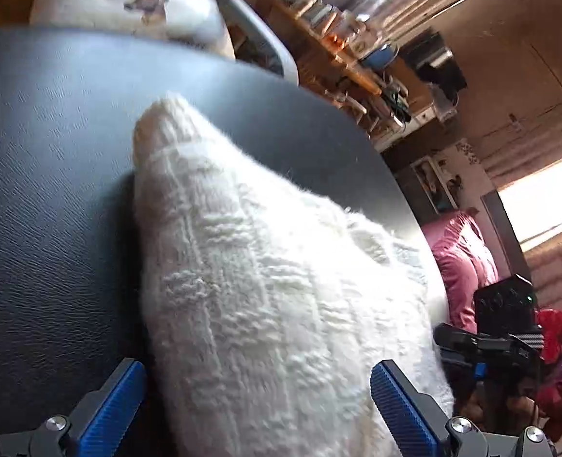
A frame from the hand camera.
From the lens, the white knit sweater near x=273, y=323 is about 94 mm away.
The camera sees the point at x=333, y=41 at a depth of 991 mm.
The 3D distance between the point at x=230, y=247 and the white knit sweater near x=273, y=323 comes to 30 mm.
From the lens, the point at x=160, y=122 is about 126 mm away.
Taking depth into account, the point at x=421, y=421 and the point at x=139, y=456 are 113 mm apart.
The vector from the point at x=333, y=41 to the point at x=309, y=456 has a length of 1240 mm.
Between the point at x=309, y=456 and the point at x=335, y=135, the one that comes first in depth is the point at x=309, y=456.
